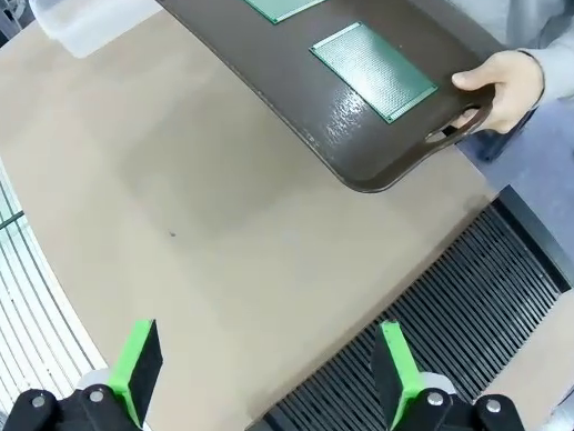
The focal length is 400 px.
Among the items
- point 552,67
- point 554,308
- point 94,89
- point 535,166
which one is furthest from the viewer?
point 535,166

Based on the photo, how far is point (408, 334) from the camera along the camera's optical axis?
482 mm

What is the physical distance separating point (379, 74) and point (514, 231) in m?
0.31

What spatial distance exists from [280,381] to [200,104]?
0.42 metres

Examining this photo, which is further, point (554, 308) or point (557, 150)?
point (557, 150)

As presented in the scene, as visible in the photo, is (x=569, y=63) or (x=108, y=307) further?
(x=108, y=307)

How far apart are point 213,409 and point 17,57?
0.77 m

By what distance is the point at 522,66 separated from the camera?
347 mm

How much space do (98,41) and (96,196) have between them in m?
0.30

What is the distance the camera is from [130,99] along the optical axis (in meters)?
0.60

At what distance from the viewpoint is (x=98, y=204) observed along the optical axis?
553 millimetres

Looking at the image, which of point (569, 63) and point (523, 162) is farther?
point (523, 162)

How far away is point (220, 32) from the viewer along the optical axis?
0.41 meters

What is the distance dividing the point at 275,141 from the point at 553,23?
1.450 ft

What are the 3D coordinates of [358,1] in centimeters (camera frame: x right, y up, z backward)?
(9.1, 26.1, -43.5)

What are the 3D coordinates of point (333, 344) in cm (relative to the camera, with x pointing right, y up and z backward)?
(6.2, -16.7, -49.5)

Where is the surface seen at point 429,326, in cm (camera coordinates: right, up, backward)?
(18.7, -14.3, -48.4)

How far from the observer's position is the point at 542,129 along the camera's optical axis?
5.188 feet

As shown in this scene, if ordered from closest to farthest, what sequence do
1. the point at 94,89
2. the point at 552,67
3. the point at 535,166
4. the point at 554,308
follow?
the point at 552,67 < the point at 554,308 < the point at 94,89 < the point at 535,166

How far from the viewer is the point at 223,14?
42.3cm

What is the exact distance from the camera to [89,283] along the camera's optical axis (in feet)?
1.70

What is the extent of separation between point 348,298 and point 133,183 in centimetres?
34.9

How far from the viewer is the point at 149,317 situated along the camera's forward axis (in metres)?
0.51
